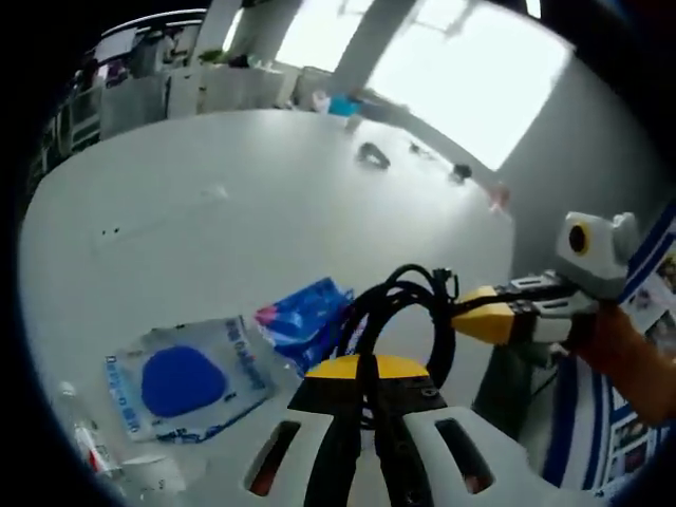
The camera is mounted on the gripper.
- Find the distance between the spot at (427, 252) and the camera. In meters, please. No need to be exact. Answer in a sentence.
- The z-distance from the camera to the spot at (427, 252) is 0.51 meters.
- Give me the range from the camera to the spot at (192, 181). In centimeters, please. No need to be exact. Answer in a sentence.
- Along the camera's viewing axis, the spot at (192, 181) is 35 centimeters out.
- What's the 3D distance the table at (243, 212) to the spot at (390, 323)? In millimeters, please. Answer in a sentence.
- A straight line from the table at (243, 212) to the spot at (390, 323) would be 319 millimeters long.
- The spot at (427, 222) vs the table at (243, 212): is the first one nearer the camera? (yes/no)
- no
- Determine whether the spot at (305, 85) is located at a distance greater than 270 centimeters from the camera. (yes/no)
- no
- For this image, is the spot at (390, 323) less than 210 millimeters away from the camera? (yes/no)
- no
